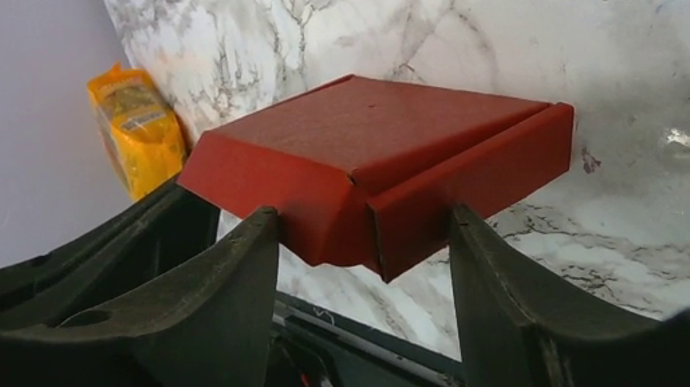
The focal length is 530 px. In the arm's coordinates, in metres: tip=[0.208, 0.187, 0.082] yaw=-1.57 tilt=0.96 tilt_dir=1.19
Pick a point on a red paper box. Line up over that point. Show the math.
Red paper box: at (365, 162)
Where the gripper would land: (533, 136)
Gap right in the picture ≈ 0.002 m
Gap up in the picture ≈ 0.020 m (as if seen from straight overhead; perspective puts the point's pixel below the landing spot)
Picture right, in the arm's axes = (cos(yaw), sin(yaw)) = (cos(-1.57), sin(-1.57)) = (0.001, -1.000)
Picture up, in the arm's axes = (-sin(yaw), cos(yaw)) = (1.000, 0.001)
Move = gap right * picture right + gap up * picture up = 0.002 * (0.001, -1.000) + 0.020 * (1.000, 0.001) = (0.020, -0.002) m
Target = tip + move = (0.208, 0.187) + (0.020, -0.002) = (0.228, 0.185) m
Length of the move = sqrt(0.020^2 + (-0.002)^2) = 0.02010 m
Lined up to begin with (within 0.02 m)? 0.02010 >= 0.02, so no
